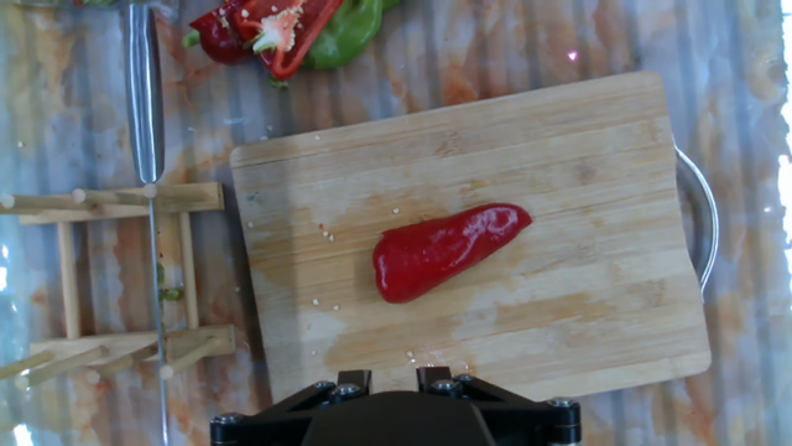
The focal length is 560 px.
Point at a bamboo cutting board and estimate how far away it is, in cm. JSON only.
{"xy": [571, 320], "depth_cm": 43.2}
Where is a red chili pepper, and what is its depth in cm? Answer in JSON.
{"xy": [425, 252], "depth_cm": 41.3}
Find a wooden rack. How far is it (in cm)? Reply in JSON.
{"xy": [119, 205], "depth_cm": 39.6}
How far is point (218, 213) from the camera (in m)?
0.452
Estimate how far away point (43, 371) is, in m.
0.366
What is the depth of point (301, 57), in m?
0.406
